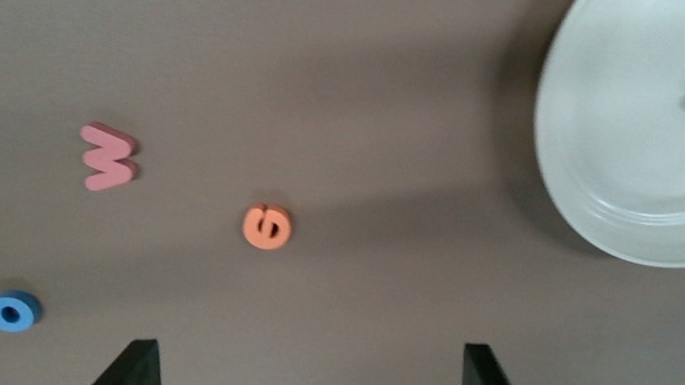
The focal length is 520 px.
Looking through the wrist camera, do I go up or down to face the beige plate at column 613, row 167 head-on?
up
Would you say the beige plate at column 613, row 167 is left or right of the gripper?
right
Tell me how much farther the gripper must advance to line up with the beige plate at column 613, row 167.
about 13.0 cm
